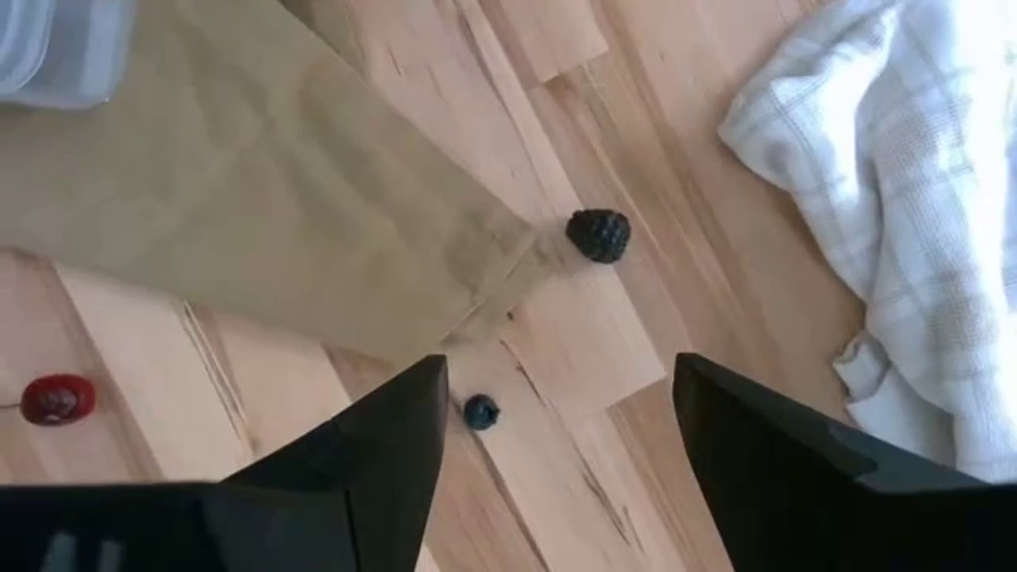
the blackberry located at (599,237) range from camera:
21.5 cm
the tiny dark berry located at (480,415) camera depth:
22.3 cm
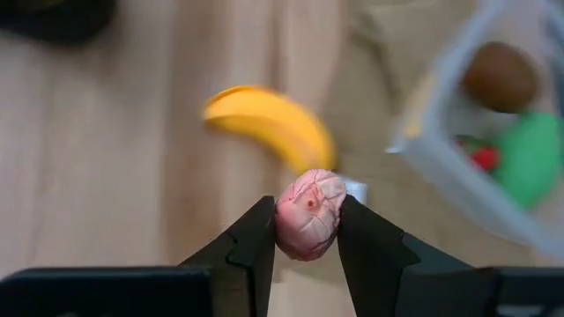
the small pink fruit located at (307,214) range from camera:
9.3 cm
